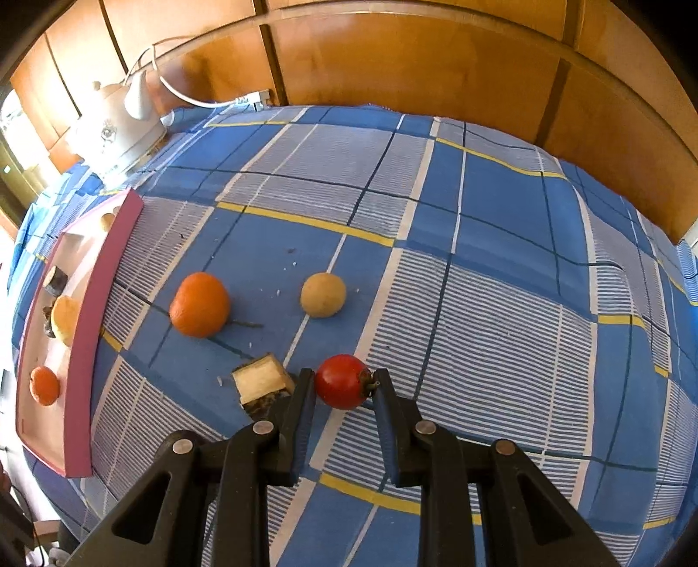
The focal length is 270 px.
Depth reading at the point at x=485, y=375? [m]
0.138m from the camera.
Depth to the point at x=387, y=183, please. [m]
0.209m from the camera.
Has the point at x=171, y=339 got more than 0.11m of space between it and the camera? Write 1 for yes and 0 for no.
1
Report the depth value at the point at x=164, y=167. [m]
About 0.265m from the camera.
